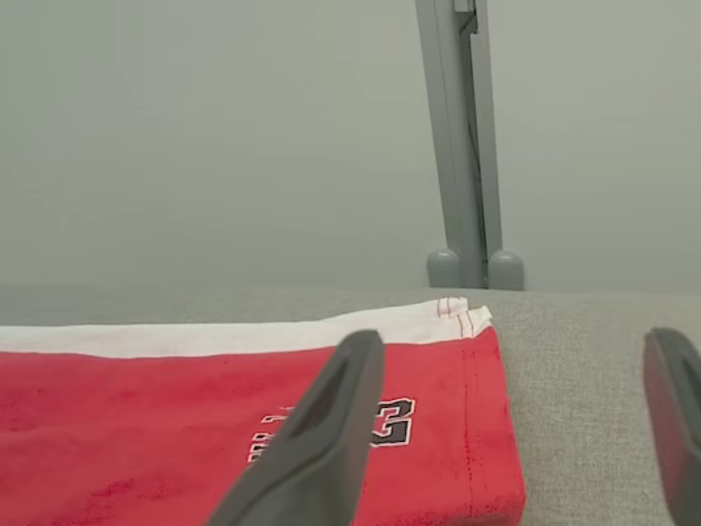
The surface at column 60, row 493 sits nine inches from the camera.
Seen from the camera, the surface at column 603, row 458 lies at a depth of nine inches.
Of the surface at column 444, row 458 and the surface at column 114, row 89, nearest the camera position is the surface at column 444, row 458.
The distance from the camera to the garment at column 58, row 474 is nine inches.
